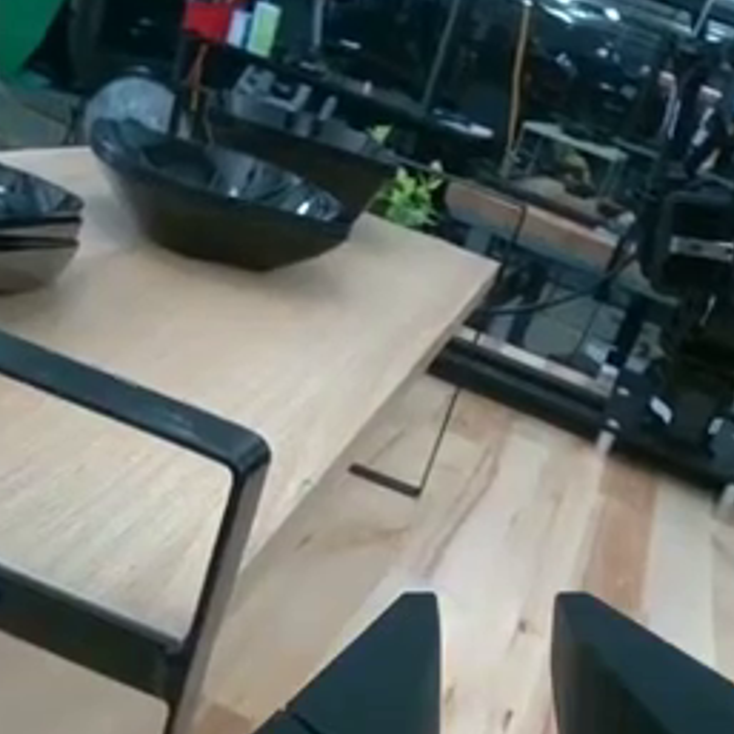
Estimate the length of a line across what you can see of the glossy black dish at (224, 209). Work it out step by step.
Real span ≈ 8.1 cm
Edges: (107, 170), (339, 242)
Apparent span = √((339 − 107)² + (242 − 170)²) = 243 px
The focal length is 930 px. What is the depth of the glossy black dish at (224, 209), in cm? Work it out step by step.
Distance = focal length × real span ÷ apparent span = 930 × 8.1 ÷ 243 = 31.0 cm
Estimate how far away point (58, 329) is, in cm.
23.0
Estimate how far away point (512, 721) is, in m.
0.400
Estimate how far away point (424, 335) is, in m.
0.334
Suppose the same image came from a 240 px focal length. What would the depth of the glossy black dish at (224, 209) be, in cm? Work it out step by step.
Distance = focal length × real span ÷ apparent span = 240 × 8.1 ÷ 243 = 8.0 cm
